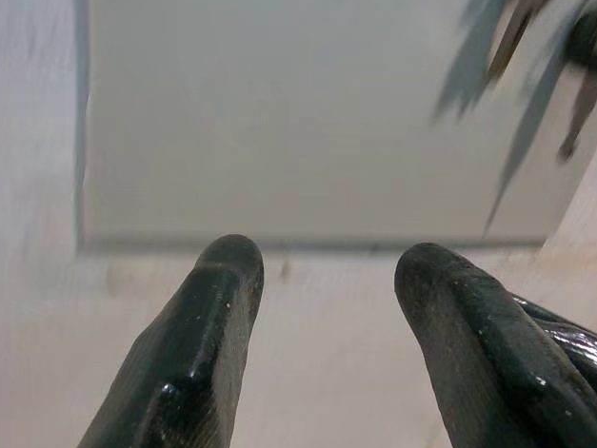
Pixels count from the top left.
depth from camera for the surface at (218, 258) 8.4 centimeters
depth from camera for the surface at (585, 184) 25.7 centimeters
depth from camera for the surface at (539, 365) 5.7 centimeters
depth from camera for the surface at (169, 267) 16.1 centimeters
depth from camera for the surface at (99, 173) 13.5 centimeters
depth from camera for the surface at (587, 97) 22.3 centimeters
